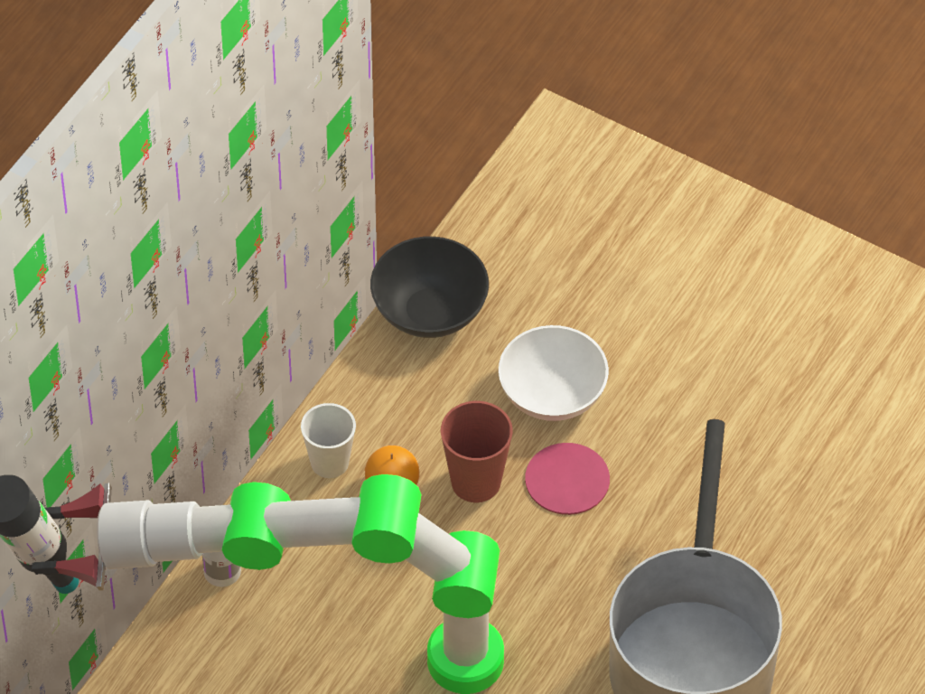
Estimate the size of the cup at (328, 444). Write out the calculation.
Physical span: about 9.1 cm
Edges: (328, 403), (328, 477)
Span in the image = 477 - 403 = 74 px
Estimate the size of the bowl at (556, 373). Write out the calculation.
Physical span: about 13.3 cm
Edges: (499, 373), (607, 373)
Span in the image = 607 - 499 = 108 px
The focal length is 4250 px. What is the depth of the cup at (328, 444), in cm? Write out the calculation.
Depth = focal length * physical span / span in the image = 4250 * 9.1 / 74 = 522.6 cm
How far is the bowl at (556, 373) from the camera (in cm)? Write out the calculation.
Depth = focal length * physical span / span in the image = 4250 * 13.3 / 108 = 523.4 cm
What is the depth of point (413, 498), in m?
4.777
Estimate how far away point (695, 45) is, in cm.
652.8
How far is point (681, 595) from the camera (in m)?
5.048
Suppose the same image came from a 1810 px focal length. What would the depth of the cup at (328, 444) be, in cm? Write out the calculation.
Depth = focal length * physical span / span in the image = 1810 * 9.1 / 74 = 222.6 cm
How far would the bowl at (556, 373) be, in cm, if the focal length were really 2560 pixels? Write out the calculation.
Depth = focal length * physical span / span in the image = 2560 * 13.3 / 108 = 315.3 cm
